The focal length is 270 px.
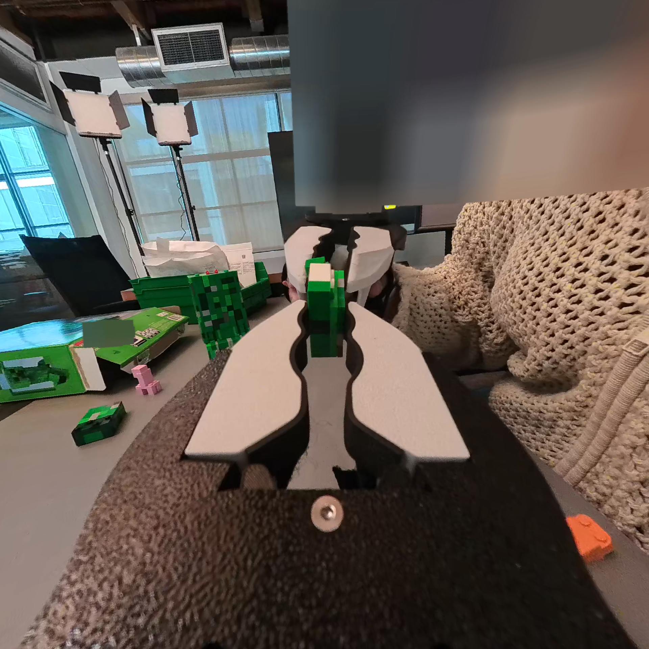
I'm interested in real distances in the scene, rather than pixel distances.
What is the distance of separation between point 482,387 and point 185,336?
22.83 inches

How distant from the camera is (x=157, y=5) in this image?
9.230 ft

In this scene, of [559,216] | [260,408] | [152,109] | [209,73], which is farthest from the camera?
[209,73]

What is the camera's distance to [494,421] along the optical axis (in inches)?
2.80

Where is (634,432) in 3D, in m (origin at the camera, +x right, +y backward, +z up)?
(0.169, -0.148, -0.059)

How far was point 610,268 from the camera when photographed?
16.3 centimetres

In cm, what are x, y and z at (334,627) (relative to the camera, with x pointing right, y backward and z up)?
(0.1, -3.8, -4.2)

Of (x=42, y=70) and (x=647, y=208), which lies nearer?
(x=647, y=208)

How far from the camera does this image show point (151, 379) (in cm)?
37.4

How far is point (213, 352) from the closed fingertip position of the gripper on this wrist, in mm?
297

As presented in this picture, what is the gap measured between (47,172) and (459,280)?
202.69 inches

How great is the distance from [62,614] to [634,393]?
0.23m

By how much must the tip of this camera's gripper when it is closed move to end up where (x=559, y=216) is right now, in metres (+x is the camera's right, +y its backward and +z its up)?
(0.169, -0.053, 0.069)

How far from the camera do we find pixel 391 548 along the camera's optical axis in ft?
0.15

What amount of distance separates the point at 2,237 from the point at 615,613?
5604 millimetres

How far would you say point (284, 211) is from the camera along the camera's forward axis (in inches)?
109.12

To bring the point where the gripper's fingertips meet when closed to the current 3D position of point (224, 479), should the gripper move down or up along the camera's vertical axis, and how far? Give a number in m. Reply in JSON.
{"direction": "down", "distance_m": 0.043}

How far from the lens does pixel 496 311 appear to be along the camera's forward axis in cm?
27.8

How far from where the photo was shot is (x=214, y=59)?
2.77 m

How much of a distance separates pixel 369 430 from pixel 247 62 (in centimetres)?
411.4

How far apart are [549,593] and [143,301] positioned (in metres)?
0.84

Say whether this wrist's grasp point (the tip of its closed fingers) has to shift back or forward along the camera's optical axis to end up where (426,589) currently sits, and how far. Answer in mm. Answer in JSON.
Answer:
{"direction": "back", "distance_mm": 103}

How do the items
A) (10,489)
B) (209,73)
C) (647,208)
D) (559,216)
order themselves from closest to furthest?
(647,208)
(559,216)
(10,489)
(209,73)

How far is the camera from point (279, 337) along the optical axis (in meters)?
0.10

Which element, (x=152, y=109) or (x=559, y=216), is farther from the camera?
(x=152, y=109)

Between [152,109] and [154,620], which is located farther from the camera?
[152,109]

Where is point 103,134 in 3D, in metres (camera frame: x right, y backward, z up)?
(-1.261, -1.552, 1.084)
